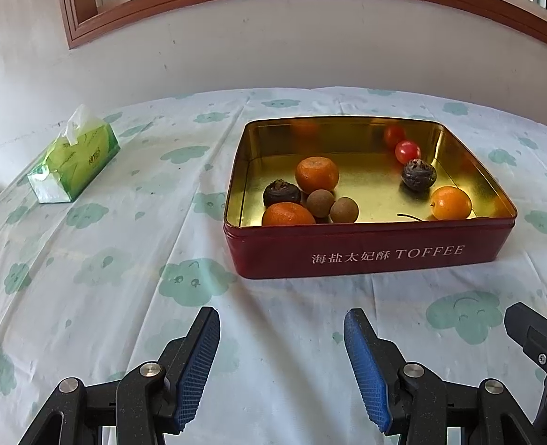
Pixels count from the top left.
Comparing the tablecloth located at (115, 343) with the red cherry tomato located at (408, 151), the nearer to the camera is the tablecloth.
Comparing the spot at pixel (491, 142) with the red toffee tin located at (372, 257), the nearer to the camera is the red toffee tin located at (372, 257).
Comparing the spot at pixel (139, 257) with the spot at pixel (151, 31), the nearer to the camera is the spot at pixel (139, 257).
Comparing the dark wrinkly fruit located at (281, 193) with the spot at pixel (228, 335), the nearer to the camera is the spot at pixel (228, 335).
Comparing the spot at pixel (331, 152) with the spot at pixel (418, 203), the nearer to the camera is the spot at pixel (418, 203).
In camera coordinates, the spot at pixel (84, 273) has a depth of 0.23 m.
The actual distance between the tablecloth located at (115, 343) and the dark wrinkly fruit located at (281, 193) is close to 0.19 m.
